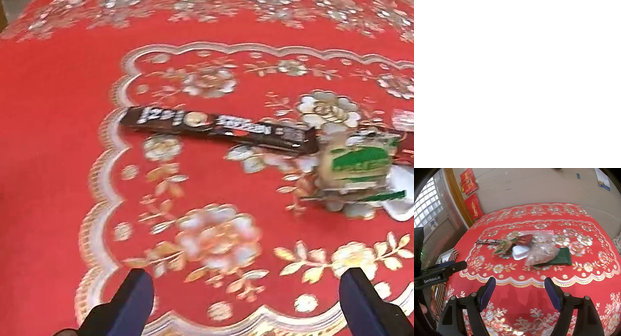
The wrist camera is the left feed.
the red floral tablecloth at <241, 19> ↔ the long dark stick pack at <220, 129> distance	19.7 centimetres
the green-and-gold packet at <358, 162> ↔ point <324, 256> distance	6.4 centimetres
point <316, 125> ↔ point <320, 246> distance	10.7 centimetres
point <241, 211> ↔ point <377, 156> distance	9.5 centimetres
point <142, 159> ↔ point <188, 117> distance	4.6 centimetres
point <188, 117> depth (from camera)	23.9 centimetres
